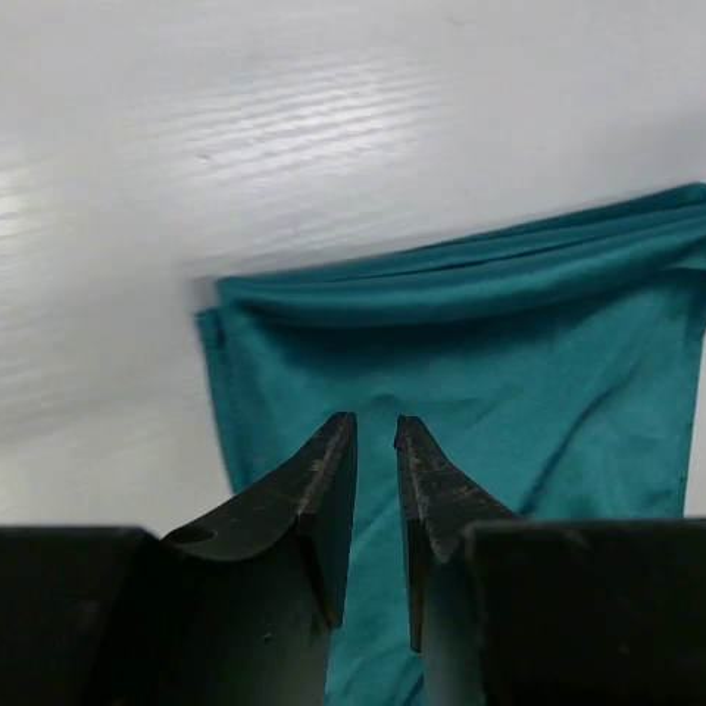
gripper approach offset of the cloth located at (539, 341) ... 80 mm
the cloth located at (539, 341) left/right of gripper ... right
